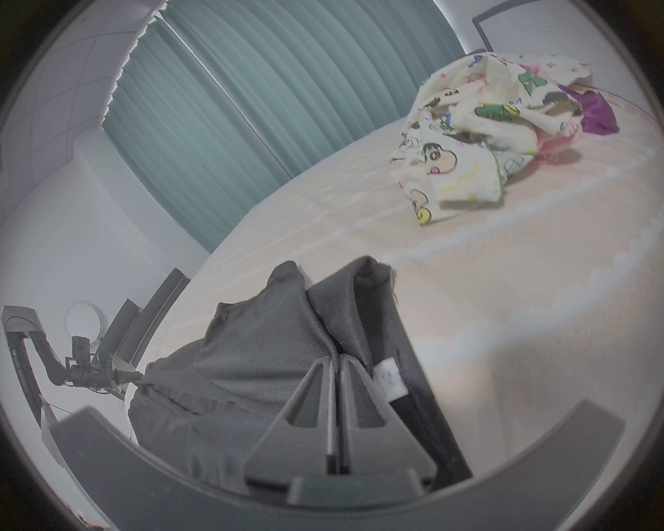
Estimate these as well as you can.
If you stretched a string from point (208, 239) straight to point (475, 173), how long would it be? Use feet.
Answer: 9
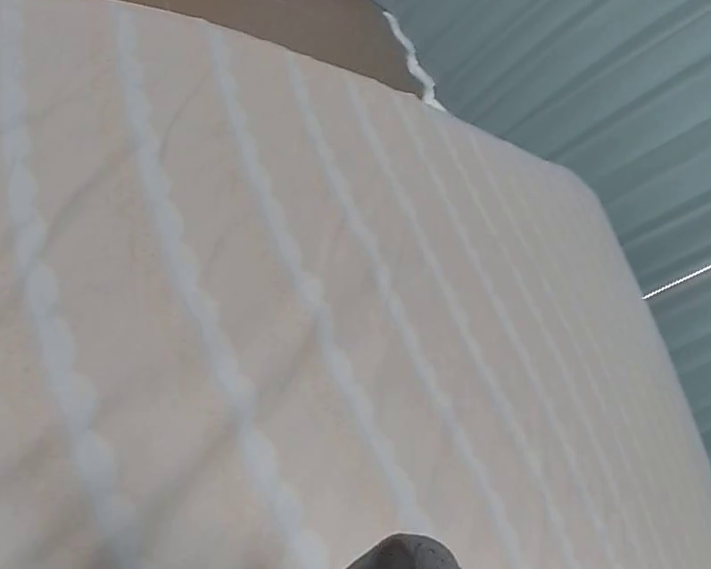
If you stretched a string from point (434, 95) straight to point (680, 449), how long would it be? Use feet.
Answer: 5
